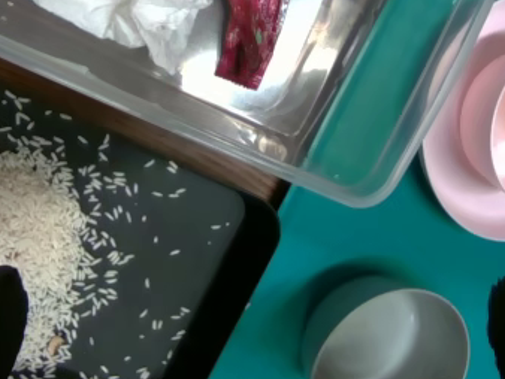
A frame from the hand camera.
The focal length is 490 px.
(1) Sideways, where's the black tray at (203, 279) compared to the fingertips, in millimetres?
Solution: left by 38 mm
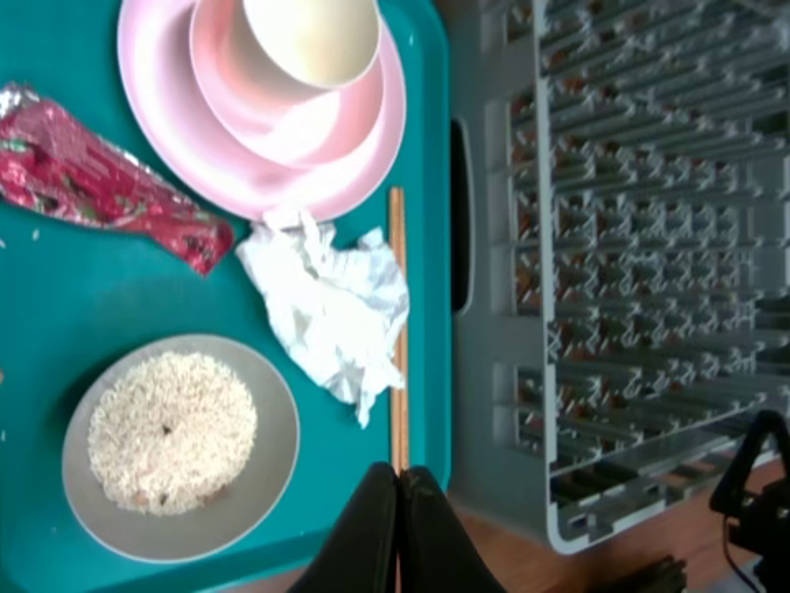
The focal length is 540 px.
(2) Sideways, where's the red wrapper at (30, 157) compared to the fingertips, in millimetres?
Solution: left by 179 mm
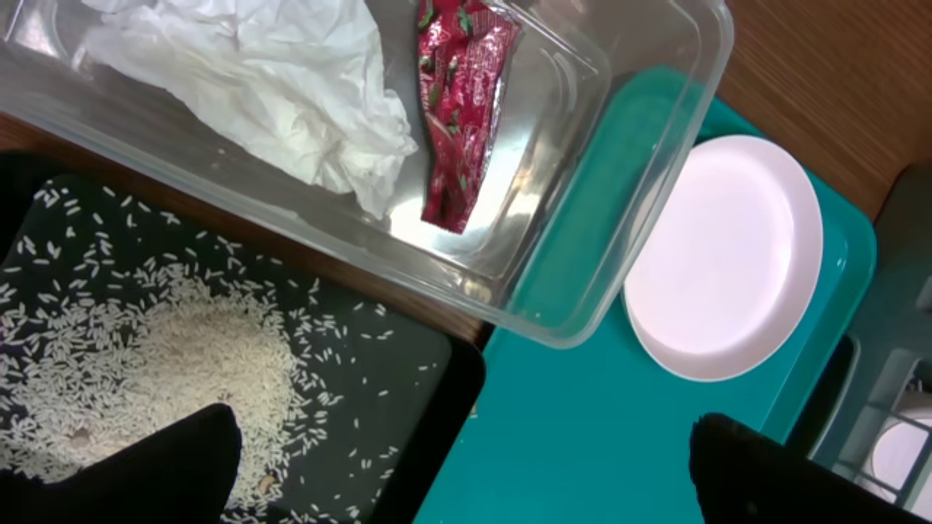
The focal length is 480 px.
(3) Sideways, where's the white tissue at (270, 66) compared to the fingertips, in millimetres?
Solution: left by 97 mm
